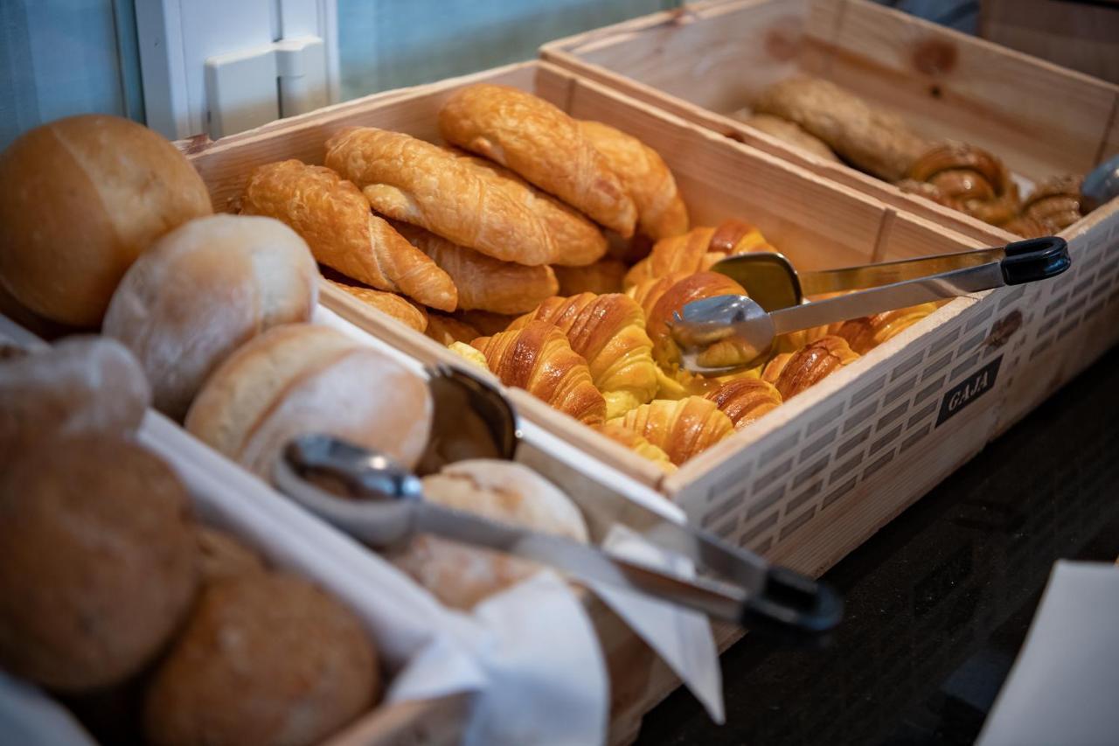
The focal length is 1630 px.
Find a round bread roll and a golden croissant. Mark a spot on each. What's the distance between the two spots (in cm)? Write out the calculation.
Round bread roll: at (311, 398), depth ~ 59.2 cm
Golden croissant: at (441, 194), depth ~ 79.5 cm
Offset across the image ~ 10.2 cm
Depth offset = 79.5 - 59.2 = 20.3 cm
Distance = sqrt(offset across the image**2 + depth offset**2) = sqrt(10.2**2 + 20.3**2) = 22.7 cm
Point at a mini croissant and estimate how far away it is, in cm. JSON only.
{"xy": [346, 230], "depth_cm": 78.0}
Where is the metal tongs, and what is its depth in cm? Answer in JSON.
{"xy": [407, 514], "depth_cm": 56.5}
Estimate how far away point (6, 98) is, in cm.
76.9
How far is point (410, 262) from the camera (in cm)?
79.1
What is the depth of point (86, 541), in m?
0.501
